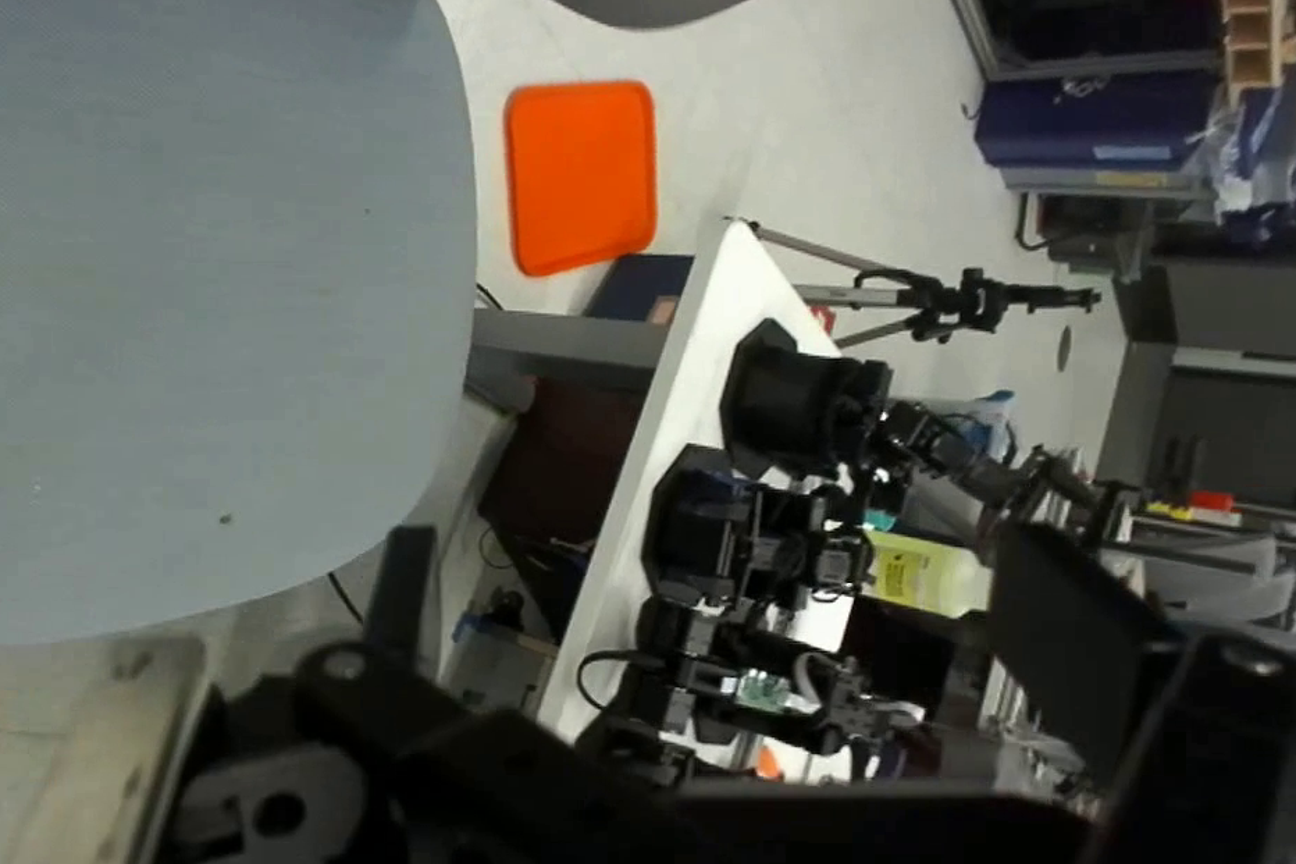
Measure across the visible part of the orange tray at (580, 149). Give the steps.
True span ~ 29.4 cm
Edges: (577, 85), (587, 263)
Apparent span = sqrt((587 - 577)**2 + (263 - 85)**2) = 178 px
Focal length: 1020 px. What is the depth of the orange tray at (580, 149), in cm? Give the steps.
Distance from the camera = focal length * true span / apparent span = 1020 * 29.4 / 178 = 168.5 cm
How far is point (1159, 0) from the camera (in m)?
2.860
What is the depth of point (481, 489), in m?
1.661
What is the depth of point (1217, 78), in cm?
289.1
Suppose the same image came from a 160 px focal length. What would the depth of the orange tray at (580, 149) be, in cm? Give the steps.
Distance from the camera = focal length * true span / apparent span = 160 * 29.4 / 178 = 26.4 cm
